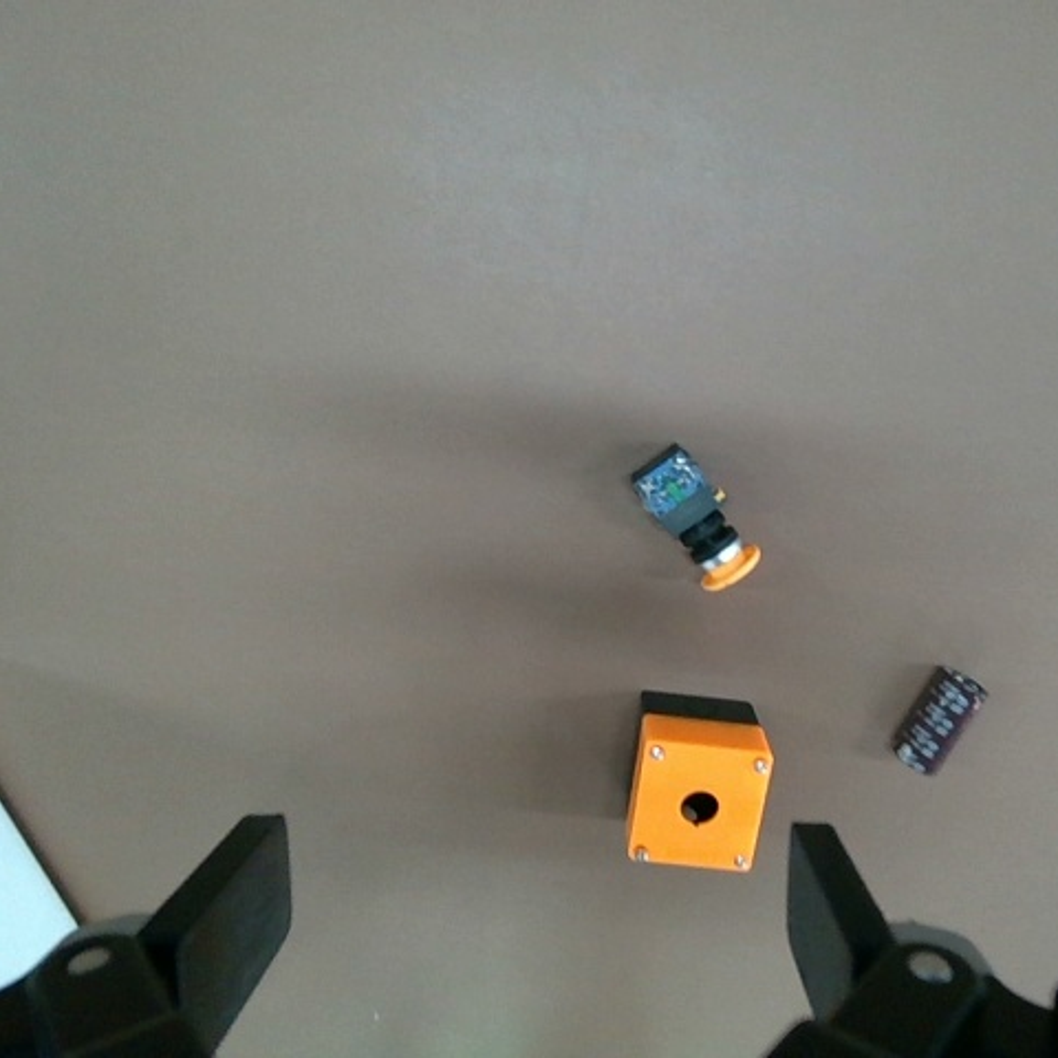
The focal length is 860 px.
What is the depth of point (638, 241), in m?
0.453
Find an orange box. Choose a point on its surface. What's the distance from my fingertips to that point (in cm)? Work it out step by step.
Where the fingertips would meet: at (546, 842), depth ≈ 16.4 cm
Orange box: at (702, 787), depth ≈ 47.8 cm
Ahead = object depth − fingertip depth = 47.8 − 16.4 = 31.4 cm
Right of the fingertips ≈ 6.6 cm
Down from the fingertips ≈ 8.4 cm
Distance = √(ahead² + right² + down²) = √(31.4² + 6.6² + 8.4²) = 33.2 cm
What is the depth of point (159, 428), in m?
0.480
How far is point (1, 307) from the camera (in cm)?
46.0
